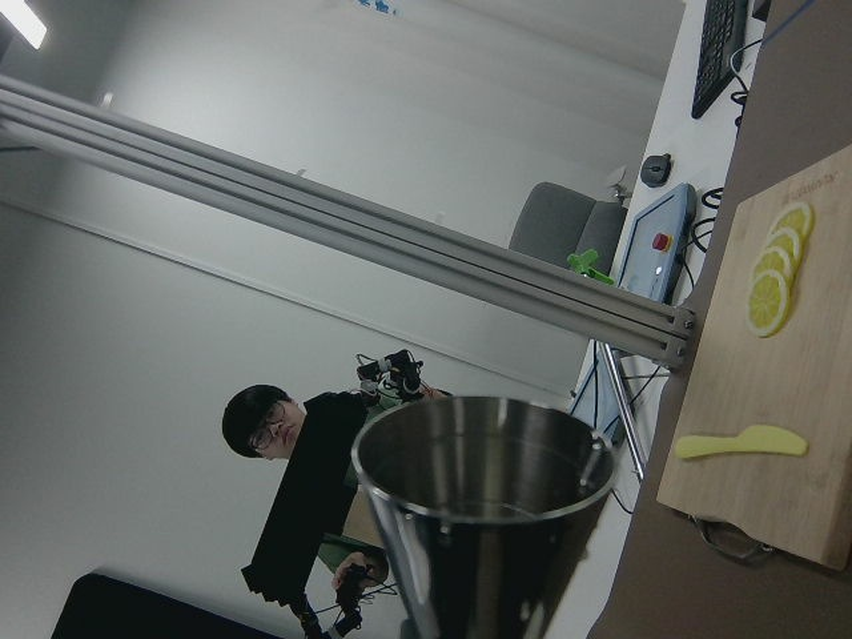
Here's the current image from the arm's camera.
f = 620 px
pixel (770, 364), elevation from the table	0.018 m
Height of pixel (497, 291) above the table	0.221 m
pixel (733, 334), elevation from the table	0.017 m
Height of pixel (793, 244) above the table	0.024 m
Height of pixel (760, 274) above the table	0.028 m
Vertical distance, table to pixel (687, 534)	0.000 m
